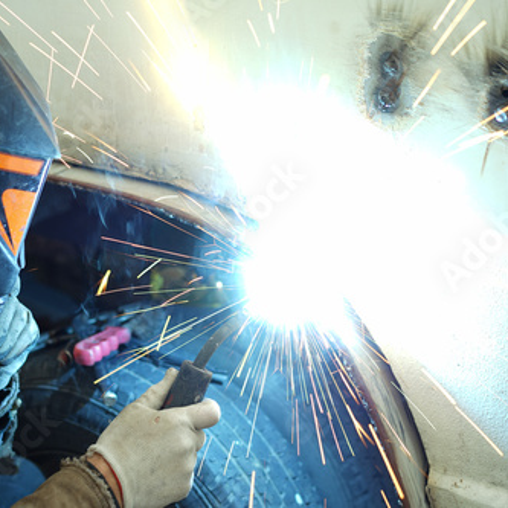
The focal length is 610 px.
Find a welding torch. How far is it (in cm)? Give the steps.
Location: (197, 369)
Edge pixels: (165, 408), (238, 313)
Size in the image = √((238 - 165)² + (408 - 313)²) = 120 px
True size ≈ 12.7 cm
Distance from the camera = focal length · true size / size in the image = 610 · 12.7 / 120 = 64.6 cm
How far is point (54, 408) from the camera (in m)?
0.895
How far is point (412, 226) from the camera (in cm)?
63.9
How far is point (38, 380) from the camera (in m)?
0.936
